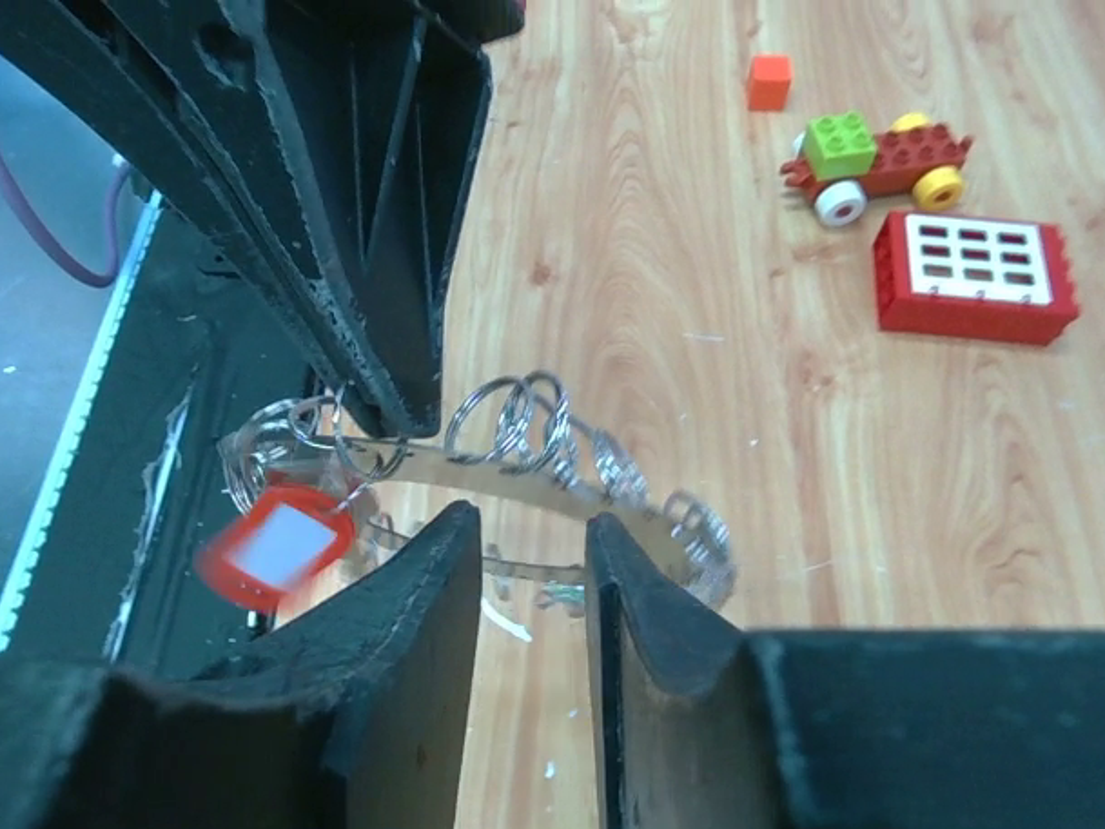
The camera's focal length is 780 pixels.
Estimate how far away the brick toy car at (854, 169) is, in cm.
47.2
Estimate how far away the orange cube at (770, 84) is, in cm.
49.8
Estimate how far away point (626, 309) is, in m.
0.460
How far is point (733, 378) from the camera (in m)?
0.437
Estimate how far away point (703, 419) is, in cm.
42.5
